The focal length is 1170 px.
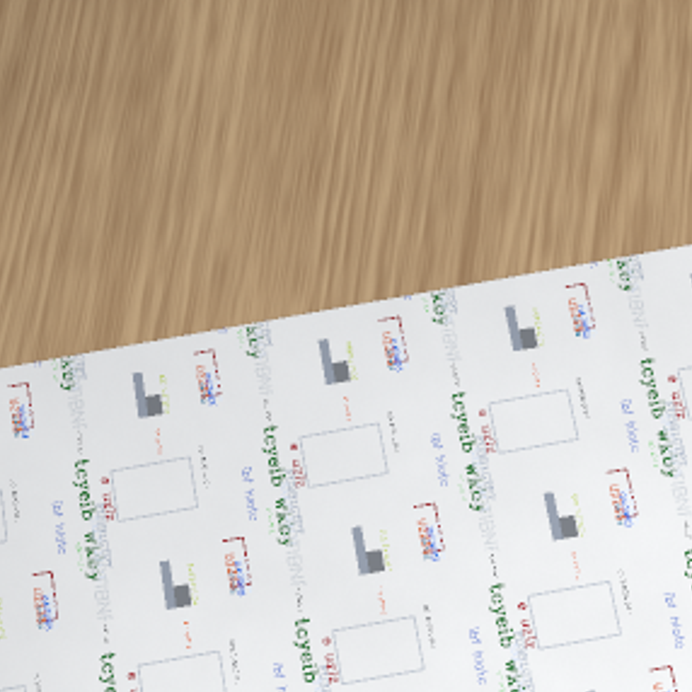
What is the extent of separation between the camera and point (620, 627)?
0.345 m

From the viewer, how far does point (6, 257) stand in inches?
14.70

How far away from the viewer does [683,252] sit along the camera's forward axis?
36.8 centimetres

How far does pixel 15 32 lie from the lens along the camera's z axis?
39.0 centimetres

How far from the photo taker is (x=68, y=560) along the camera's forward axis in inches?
13.88

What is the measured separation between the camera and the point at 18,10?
39.1 cm

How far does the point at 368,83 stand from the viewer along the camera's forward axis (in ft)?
1.257

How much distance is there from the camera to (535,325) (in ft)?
1.196

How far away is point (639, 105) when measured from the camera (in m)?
0.379

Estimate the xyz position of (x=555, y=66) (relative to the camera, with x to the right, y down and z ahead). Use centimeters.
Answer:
(6.8, -9.1, 38.3)
